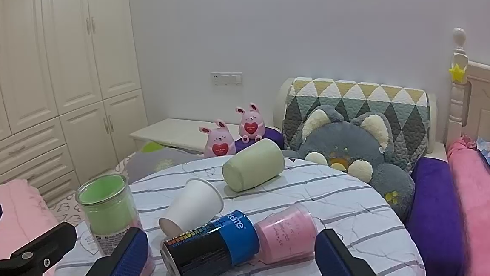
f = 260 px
**Question:** If the pink cup at pixel (x=288, y=234) were knocked directly away from the white paper cup at pixel (x=197, y=202), would it slide toward the left or right edge of the picture?
**Answer:** right

**Question:** If you stood facing the lens, would the pink cup at pixel (x=288, y=234) be on your right compared to the white paper cup at pixel (x=197, y=202)?
**Answer:** no

